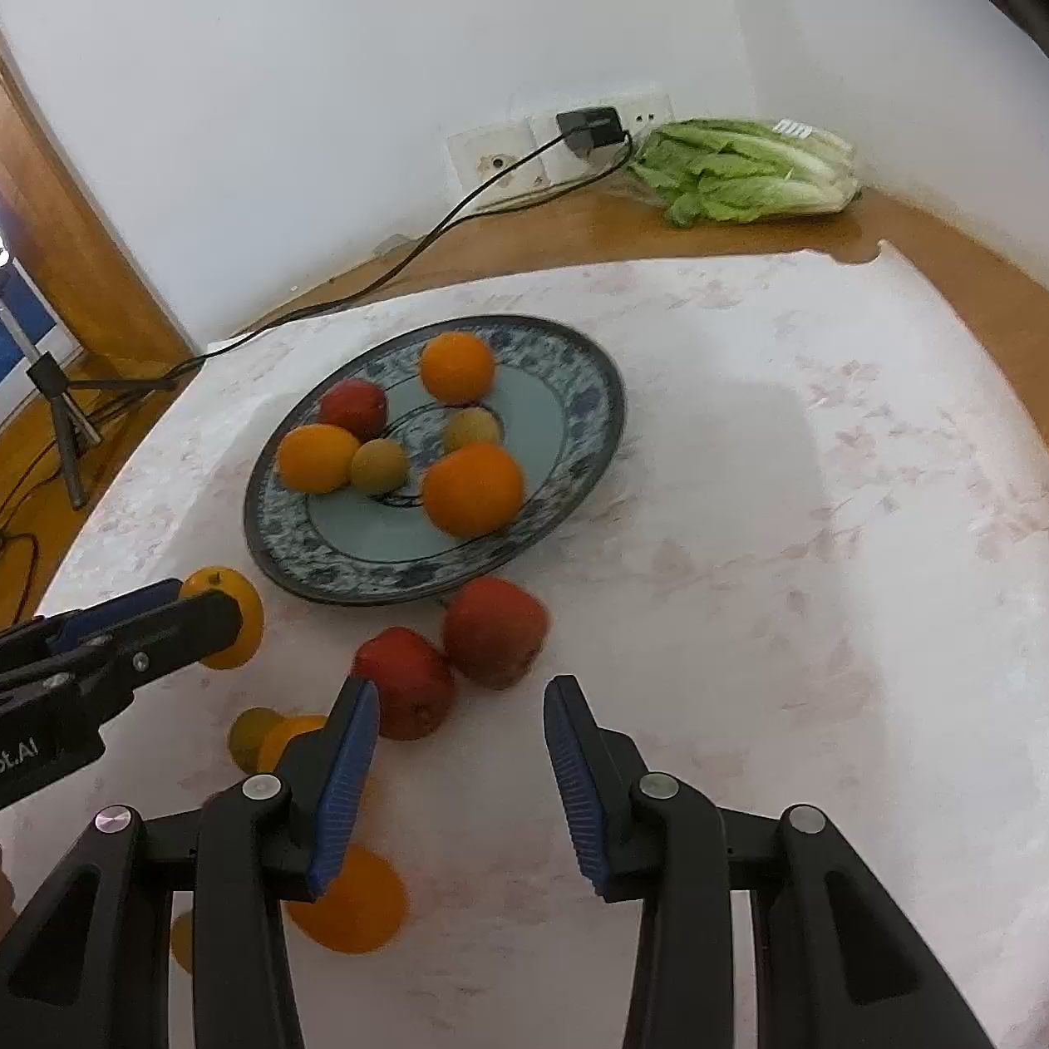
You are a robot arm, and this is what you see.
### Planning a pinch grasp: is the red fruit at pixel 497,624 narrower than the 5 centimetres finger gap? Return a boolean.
true

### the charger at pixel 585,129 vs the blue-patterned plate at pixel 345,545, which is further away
The charger, by depth.

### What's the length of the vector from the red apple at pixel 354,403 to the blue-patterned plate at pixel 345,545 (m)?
~0.07 metres

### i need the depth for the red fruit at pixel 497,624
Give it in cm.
Depth: 14 centimetres.

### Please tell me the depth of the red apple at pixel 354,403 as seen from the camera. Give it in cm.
The camera is 23 centimetres from the red apple at pixel 354,403.

